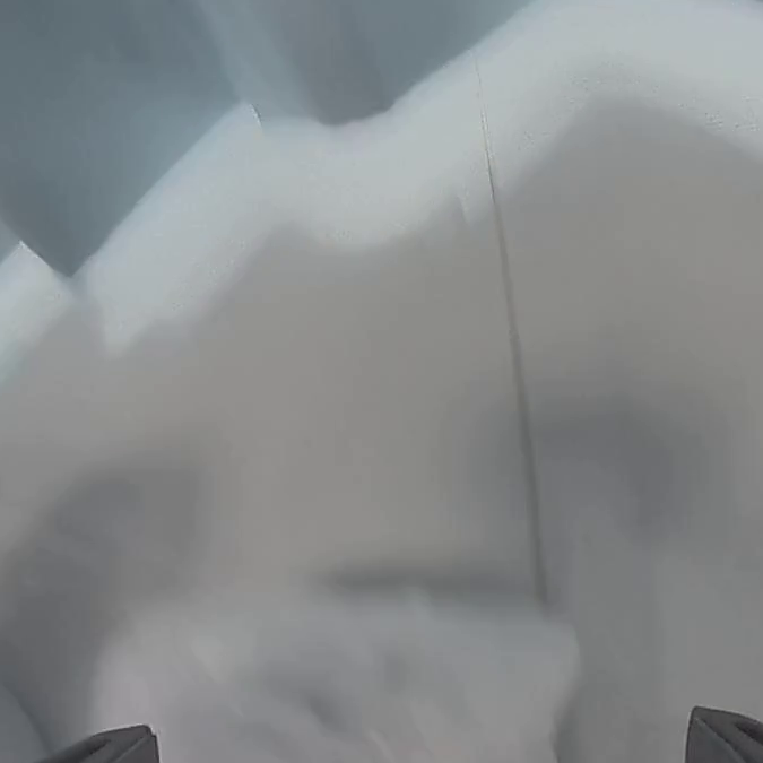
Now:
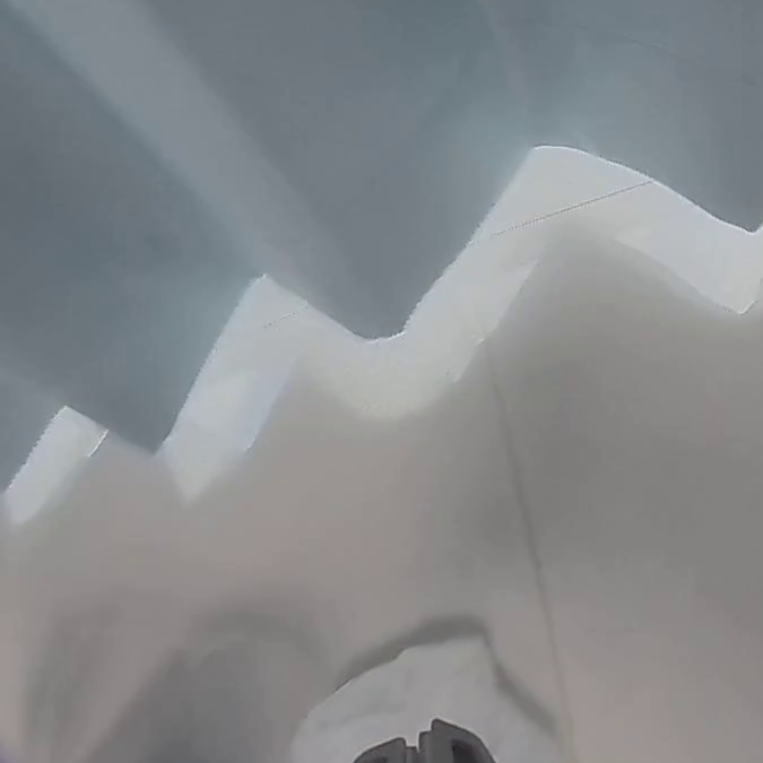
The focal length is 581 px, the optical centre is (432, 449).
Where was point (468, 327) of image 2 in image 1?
[469, 151]
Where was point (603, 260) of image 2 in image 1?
[640, 86]
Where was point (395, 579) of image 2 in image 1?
[319, 420]
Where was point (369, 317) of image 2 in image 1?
[347, 107]
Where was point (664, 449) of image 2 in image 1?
[714, 258]
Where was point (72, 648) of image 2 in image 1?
out of view
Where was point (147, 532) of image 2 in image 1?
[58, 389]
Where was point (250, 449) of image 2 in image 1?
[189, 290]
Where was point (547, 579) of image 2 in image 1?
[534, 418]
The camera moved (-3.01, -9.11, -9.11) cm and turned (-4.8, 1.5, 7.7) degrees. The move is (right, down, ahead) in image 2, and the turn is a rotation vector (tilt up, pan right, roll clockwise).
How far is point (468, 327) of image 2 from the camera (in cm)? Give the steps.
In image 1: (469, 151)
Lens distortion: too large to triangulate
Estimated depth ≈ 33.5 cm
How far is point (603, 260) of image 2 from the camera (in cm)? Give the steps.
In image 1: (640, 86)
Lens distortion: too large to triangulate
Estimated depth ≈ 31.1 cm
